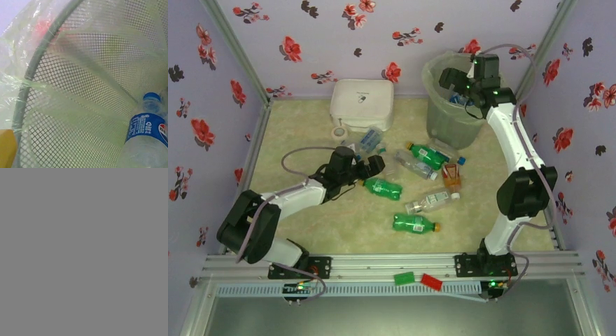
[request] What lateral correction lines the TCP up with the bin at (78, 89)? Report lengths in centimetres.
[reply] 3.5 centimetres to the left
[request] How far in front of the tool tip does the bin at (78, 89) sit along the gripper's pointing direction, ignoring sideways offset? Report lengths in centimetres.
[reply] about 10.8 centimetres
